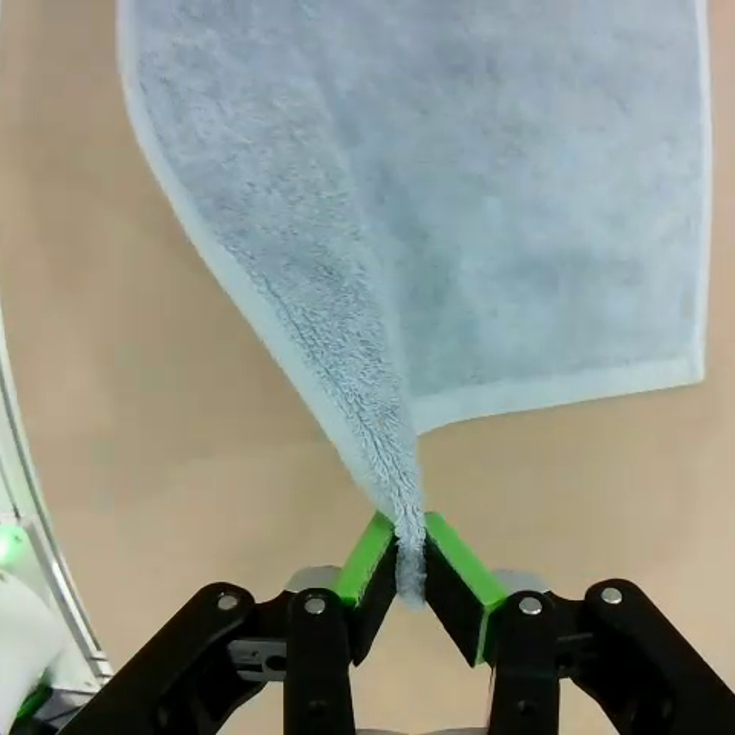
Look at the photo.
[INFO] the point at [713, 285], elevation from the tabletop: 0.0 cm
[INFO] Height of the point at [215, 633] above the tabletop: 19.4 cm
